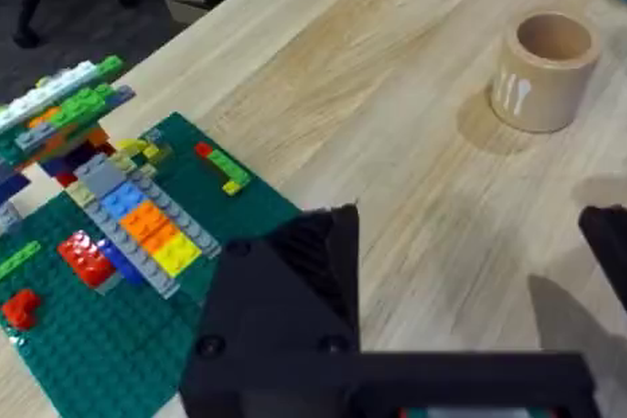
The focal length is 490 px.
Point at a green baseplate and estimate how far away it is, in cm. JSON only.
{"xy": [104, 348], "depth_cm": 25.9}
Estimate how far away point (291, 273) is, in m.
0.163
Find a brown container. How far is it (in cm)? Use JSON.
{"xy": [553, 36], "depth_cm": 31.8}
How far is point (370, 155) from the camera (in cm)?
32.6
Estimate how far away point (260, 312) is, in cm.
14.8
